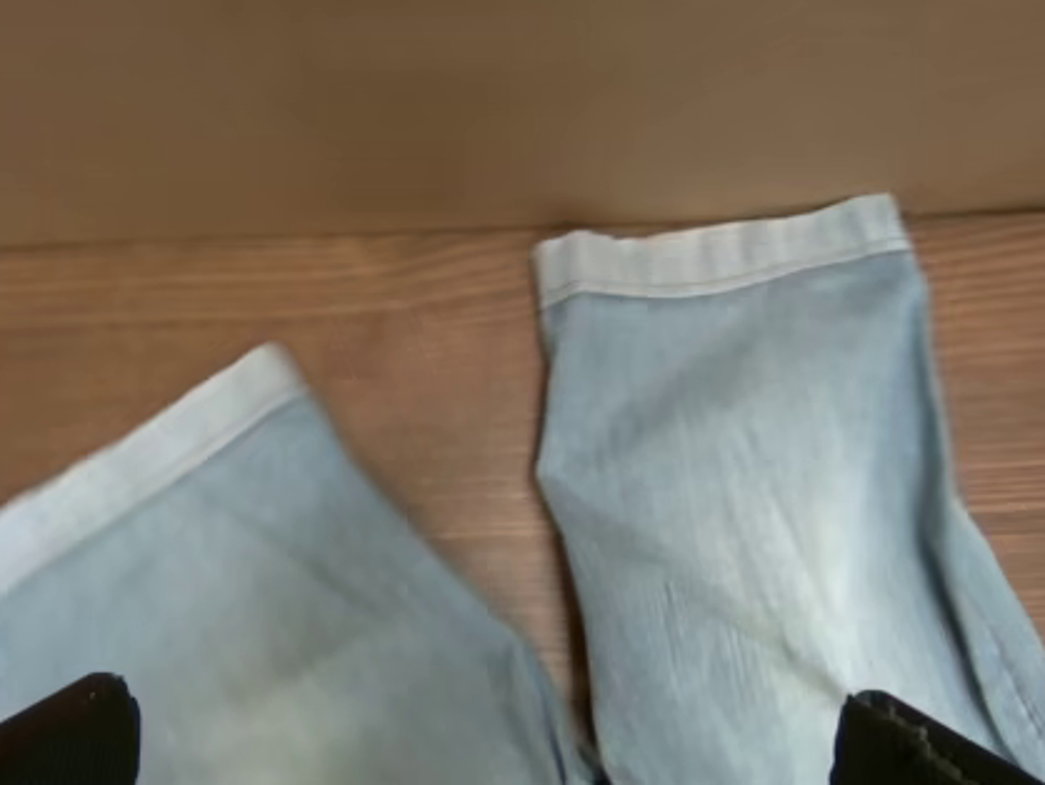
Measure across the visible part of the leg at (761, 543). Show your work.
Physical size ≈ 19.5 cm
Edges: (578, 584), (959, 501)
Size in pixels = √((959 − 578)² + (584 − 501)²) = 390 px
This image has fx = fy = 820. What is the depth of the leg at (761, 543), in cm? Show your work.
Depth = focal length × physical size ÷ size in pixels = 820 × 19.5 ÷ 390 = 41.0 cm
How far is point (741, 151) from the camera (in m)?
0.364
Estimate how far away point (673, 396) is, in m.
0.417
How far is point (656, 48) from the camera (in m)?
0.289
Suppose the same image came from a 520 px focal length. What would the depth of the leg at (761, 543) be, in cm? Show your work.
Depth = focal length × physical size ÷ size in pixels = 520 × 19.5 ÷ 390 = 26.0 cm
